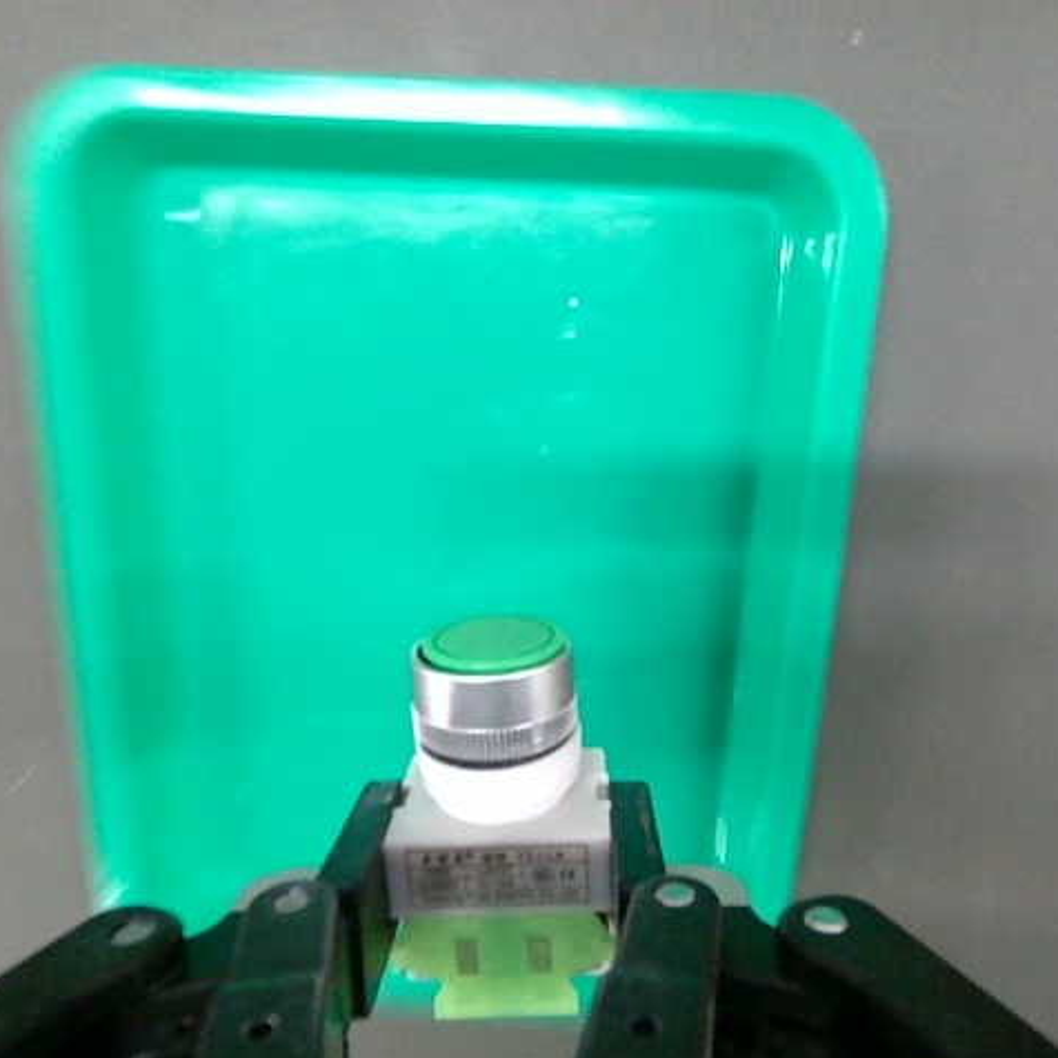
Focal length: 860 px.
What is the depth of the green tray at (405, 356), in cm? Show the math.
Physical size ~ 26.4 cm
Edge pixels: (49, 494), (846, 525)
Size in pixels = sqrt((846 - 49)**2 + (525 - 494)**2) = 798 px
Depth = focal length * physical size / size in pixels = 860 * 26.4 / 798 = 28.5 cm
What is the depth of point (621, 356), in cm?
29.4
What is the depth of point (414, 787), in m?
0.154
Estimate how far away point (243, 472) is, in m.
0.310
